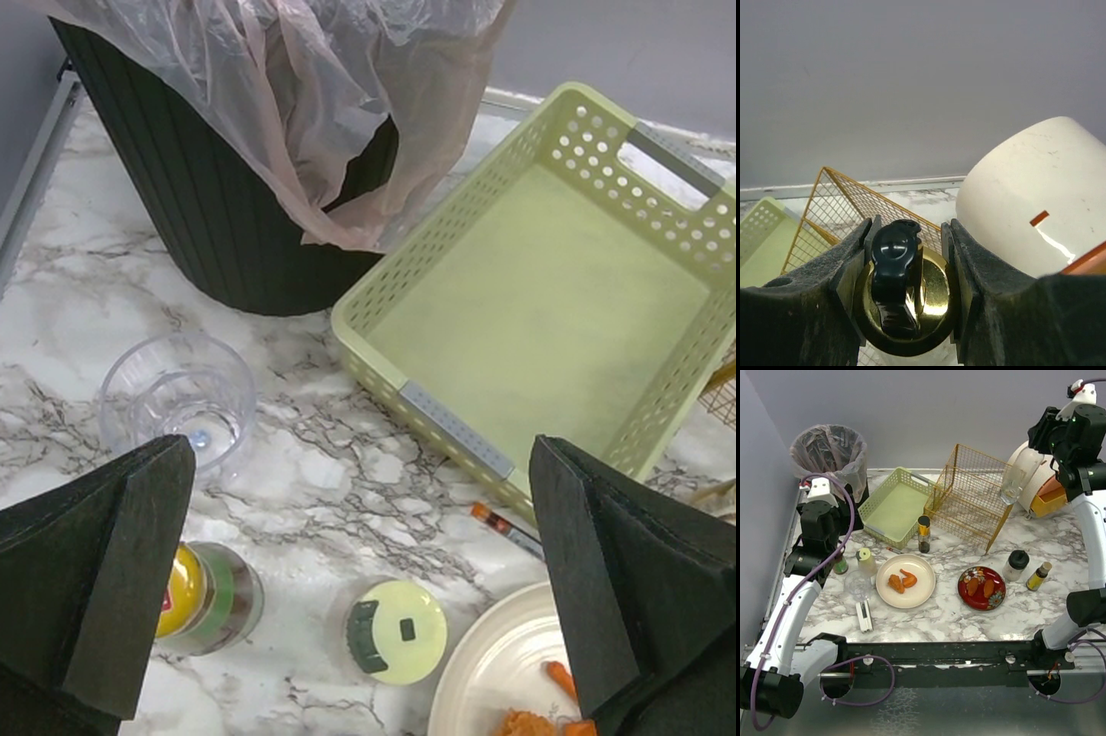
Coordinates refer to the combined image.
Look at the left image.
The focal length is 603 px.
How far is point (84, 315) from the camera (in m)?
0.434
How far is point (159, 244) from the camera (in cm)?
46.2
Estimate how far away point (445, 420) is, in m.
0.351
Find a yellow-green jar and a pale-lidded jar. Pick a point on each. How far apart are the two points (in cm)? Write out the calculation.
Yellow-green jar: pixel (206, 594), depth ~ 22.4 cm
Pale-lidded jar: pixel (398, 631), depth ~ 28.2 cm
Offset in the image plane ~ 8.2 cm
Depth offset = 28.2 - 22.4 = 5.8 cm
Straight-line distance = sqrt(offset in the image plane**2 + depth offset**2) = sqrt(8.2**2 + 5.8**2) = 10.0 cm
